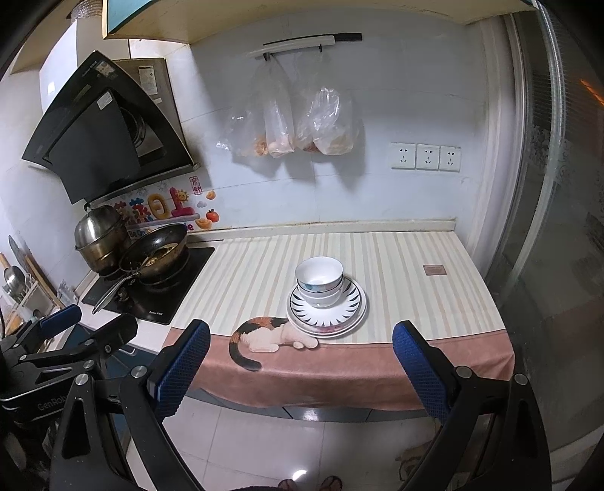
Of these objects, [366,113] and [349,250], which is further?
[349,250]

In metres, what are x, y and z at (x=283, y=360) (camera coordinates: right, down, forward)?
(-0.042, 0.238, 0.506)

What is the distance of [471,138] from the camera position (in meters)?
0.563

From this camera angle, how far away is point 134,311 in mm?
686

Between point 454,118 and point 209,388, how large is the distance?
1.151 m

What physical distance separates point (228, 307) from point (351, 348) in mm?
374

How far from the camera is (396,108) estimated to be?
568 millimetres

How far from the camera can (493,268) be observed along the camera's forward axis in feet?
2.081

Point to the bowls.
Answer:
[319,280]

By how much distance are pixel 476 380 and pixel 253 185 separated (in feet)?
2.771

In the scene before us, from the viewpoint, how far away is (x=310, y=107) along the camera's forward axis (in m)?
0.524

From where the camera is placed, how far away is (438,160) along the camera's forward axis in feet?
2.122

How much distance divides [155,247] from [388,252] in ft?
2.961

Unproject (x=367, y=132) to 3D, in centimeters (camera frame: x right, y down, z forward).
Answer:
(20.7, -38.8, 63.8)

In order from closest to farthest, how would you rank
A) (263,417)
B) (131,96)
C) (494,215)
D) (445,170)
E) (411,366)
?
(411,366), (131,96), (494,215), (445,170), (263,417)

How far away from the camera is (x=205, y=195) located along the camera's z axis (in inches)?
33.78

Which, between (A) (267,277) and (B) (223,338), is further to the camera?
(A) (267,277)

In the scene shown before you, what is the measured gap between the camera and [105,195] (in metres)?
0.804
